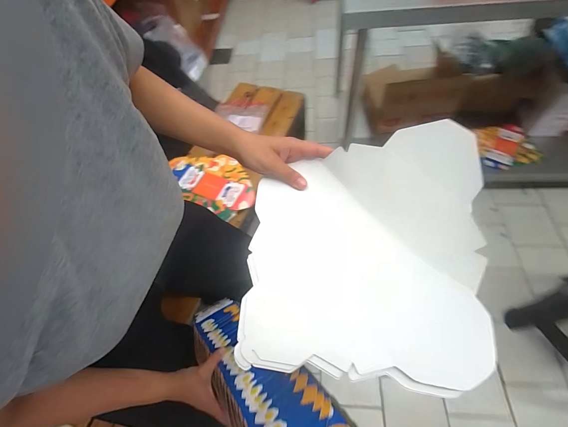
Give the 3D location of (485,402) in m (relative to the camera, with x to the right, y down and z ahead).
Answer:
(0.659, 0.615, 0.934)

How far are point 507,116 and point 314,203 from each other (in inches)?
54.24

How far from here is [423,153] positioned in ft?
0.912

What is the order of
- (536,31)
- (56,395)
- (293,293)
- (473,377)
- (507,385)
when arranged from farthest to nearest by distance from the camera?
(536,31), (507,385), (56,395), (293,293), (473,377)

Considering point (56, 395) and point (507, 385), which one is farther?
point (507, 385)

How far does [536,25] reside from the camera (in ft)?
4.193

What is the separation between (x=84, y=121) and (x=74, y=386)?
39.5 cm

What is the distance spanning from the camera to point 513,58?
1.219 m

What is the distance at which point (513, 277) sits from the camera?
46.87 inches

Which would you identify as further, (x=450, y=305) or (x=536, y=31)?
(x=536, y=31)

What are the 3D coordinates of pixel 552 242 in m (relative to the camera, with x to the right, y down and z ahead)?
(1.076, 0.115, 1.147)

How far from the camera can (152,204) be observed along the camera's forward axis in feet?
0.907

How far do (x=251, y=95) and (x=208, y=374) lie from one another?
1002 millimetres

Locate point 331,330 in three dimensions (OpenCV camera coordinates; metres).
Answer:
(0.051, 0.127, 0.310)

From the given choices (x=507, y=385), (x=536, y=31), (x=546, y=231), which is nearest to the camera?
(x=507, y=385)

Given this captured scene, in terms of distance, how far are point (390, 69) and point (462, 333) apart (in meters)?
1.543

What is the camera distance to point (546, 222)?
3.862 feet

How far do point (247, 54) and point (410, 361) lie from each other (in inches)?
93.76

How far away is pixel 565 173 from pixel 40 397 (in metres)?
1.750

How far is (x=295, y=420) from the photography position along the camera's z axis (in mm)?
329

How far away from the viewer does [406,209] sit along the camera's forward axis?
300 millimetres

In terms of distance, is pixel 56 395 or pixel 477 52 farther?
pixel 477 52

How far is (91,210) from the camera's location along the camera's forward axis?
0.741 feet
